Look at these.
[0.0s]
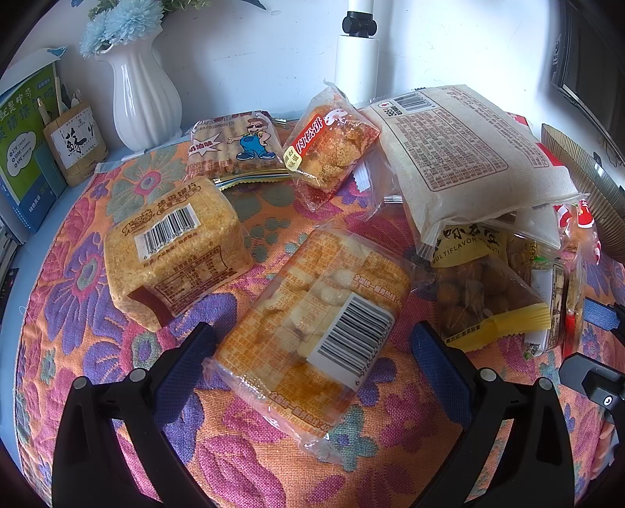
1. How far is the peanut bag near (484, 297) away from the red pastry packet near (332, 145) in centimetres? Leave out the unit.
11.9
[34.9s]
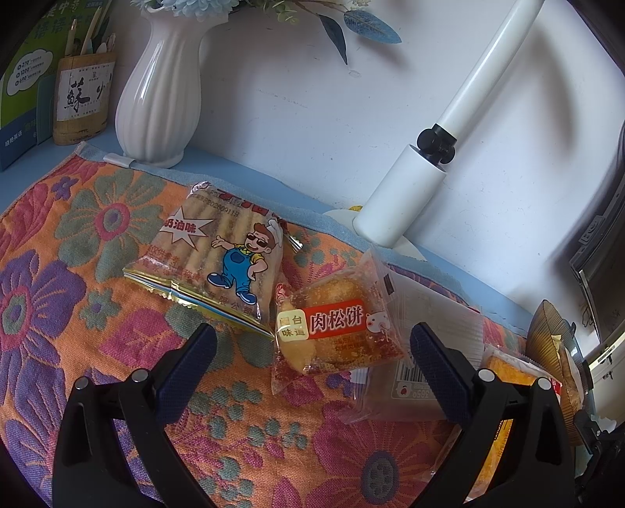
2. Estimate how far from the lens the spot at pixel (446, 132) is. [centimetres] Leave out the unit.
16.0
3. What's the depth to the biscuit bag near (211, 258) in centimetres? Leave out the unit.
11.7
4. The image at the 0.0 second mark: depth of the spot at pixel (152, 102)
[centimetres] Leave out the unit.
18.4
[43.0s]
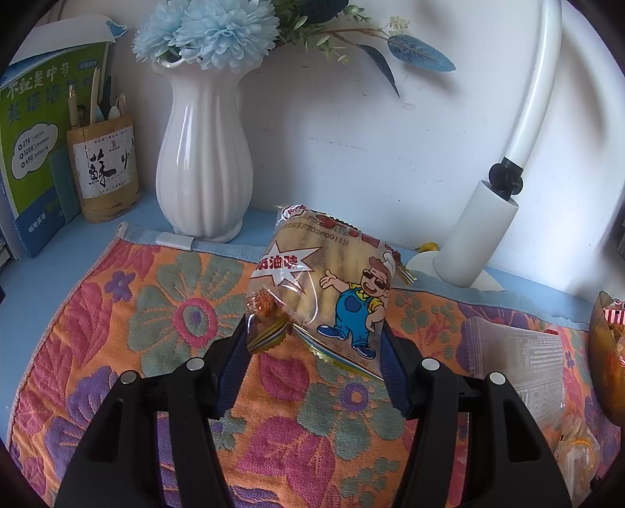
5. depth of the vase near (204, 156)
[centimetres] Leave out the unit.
15.4
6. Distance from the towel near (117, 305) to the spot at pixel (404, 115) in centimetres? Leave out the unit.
29.2
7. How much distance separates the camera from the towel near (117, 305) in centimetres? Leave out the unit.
12.9
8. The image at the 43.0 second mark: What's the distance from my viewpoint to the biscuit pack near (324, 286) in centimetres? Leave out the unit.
10.2
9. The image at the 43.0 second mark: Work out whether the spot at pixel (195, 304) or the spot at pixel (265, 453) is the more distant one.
spot at pixel (195, 304)
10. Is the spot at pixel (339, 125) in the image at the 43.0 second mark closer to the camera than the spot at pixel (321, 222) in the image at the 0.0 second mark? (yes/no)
no
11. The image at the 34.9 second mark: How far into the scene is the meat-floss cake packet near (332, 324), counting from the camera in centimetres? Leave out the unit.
10.5
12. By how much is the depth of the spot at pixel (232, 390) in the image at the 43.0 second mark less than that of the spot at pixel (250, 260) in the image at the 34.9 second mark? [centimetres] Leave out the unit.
5.1
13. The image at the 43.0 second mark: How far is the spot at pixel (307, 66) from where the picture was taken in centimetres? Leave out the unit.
17.2
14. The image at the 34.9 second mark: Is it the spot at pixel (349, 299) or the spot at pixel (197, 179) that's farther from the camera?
spot at pixel (197, 179)
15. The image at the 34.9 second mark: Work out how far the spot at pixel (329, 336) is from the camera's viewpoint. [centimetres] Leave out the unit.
10.4
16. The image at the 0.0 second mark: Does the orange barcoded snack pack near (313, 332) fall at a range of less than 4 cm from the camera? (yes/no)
no
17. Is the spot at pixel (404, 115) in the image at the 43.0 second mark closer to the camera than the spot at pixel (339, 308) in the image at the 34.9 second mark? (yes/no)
no
